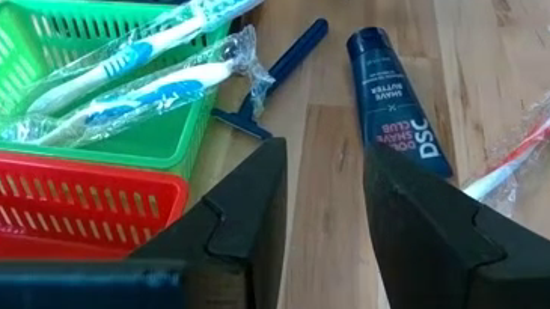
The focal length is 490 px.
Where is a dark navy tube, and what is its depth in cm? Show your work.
Pixel: (394, 124)
Opposite edges: (360, 125), (416, 98)
Apparent size = √((416 − 360)² + (125 − 98)²) = 62 px
Physical size ≈ 3.6 cm
Distance from the camera = focal length × physical size ÷ apparent size = 490 × 3.6 ÷ 62 = 28.5 cm
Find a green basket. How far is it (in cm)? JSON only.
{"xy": [35, 33], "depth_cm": 31.6}
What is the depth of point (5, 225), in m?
0.25
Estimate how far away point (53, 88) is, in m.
0.28
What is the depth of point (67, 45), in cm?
31.9
